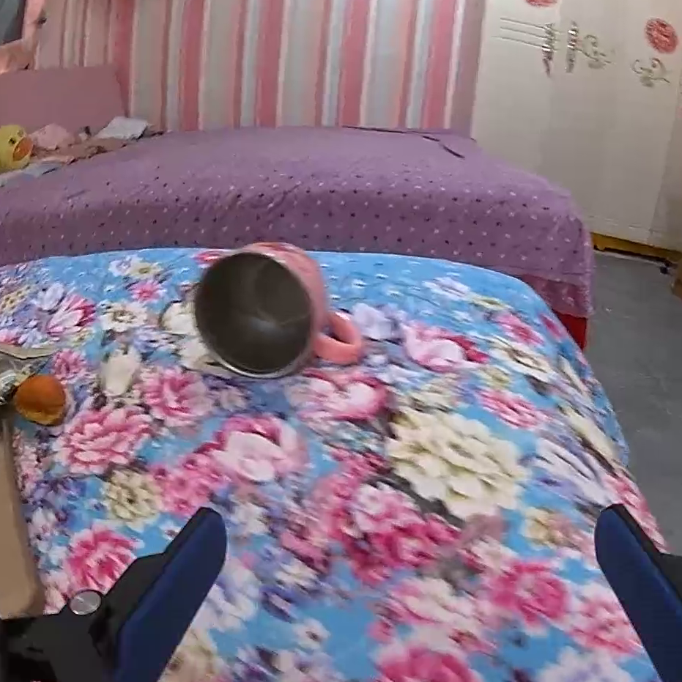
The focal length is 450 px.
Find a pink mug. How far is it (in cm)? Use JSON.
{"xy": [266, 316], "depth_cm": 27.8}
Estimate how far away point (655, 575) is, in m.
0.08
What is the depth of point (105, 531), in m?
0.16
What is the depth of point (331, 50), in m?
2.20
